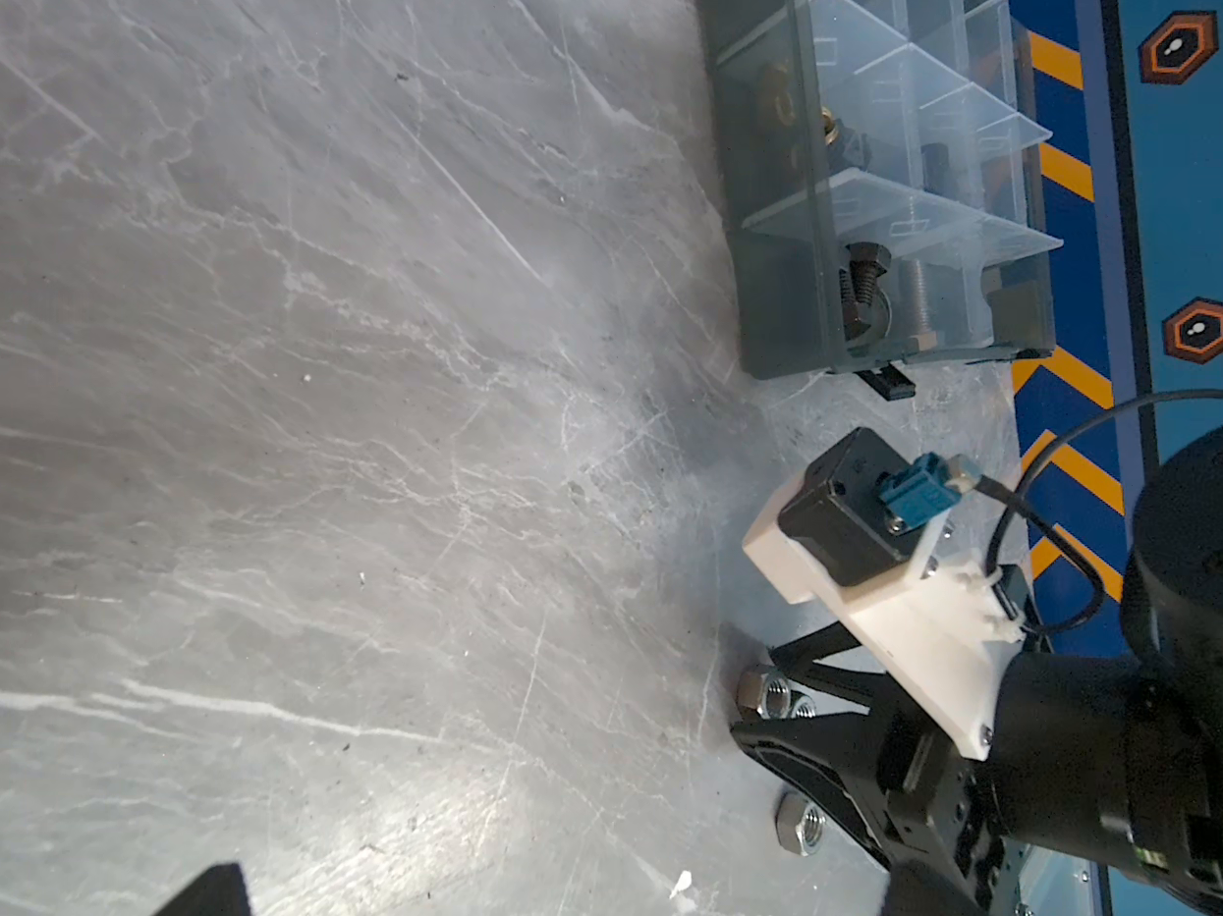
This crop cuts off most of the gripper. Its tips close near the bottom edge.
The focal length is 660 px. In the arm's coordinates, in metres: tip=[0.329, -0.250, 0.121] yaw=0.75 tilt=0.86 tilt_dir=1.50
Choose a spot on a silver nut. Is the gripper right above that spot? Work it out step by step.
Silver nut: pixel (799, 816)
Going straight down, the gripper lands at: (317, 756)
Error right in the image ≈ 0.219 m
Error up in the image ≈ -0.059 m
Image right, in the arm's axes = (cos(yaw), sin(yaw)) = (cos(0.75), sin(0.75)) = (0.732, 0.682)
Image up, in the arm's axes = (-sin(yaw), cos(yaw)) = (-0.682, 0.732)
Move = error right × image right + error up × image up = 0.219 × (0.732, 0.682) + (-0.059) × (-0.682, 0.732) = (0.201, 0.106) m
New position = tip + move = (0.329, -0.250) + (0.201, 0.106) = (0.530, -0.144) m
Distance to move = √(0.201² + 0.106²) = 0.227 m
Lined up (within 0.02 m)? 0.227 ≥ 0.02, so no
